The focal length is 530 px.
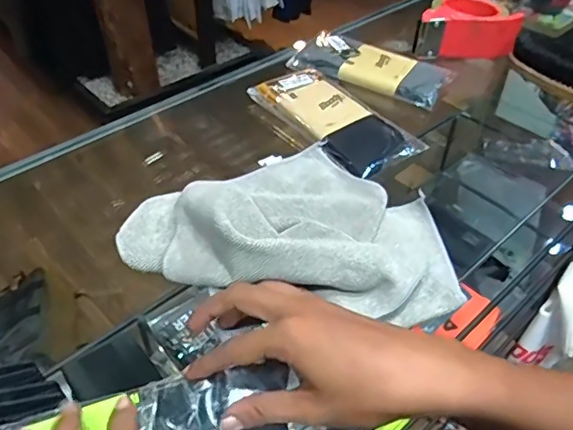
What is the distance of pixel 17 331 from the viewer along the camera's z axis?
4.953ft

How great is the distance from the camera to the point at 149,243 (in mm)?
444

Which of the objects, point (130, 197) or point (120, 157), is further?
point (120, 157)

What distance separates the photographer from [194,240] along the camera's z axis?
428 millimetres

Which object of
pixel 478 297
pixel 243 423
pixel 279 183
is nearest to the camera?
pixel 243 423

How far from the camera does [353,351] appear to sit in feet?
1.022

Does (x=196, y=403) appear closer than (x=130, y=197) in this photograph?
Yes

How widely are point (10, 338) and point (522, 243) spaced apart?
1426 millimetres

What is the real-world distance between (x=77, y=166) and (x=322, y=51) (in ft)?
5.839

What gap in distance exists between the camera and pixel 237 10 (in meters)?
2.594

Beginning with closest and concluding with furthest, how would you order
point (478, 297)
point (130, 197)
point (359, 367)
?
point (359, 367)
point (478, 297)
point (130, 197)

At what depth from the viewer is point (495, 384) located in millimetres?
320

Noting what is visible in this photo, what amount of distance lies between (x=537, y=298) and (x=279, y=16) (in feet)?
6.628

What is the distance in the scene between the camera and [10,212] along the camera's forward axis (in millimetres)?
2044

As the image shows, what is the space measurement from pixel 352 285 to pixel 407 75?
387 mm

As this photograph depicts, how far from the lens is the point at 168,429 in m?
0.339

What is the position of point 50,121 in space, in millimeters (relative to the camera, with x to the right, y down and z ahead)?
(-1087, -431, 2438)

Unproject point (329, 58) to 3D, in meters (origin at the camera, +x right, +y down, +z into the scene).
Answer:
(0.055, -0.200, 0.678)

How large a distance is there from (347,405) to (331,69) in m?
0.475

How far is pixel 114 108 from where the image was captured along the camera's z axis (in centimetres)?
248.5

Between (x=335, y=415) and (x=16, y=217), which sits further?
(x=16, y=217)

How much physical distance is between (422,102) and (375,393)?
0.422m

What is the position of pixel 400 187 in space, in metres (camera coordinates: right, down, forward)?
(0.288, -0.070, 1.338)
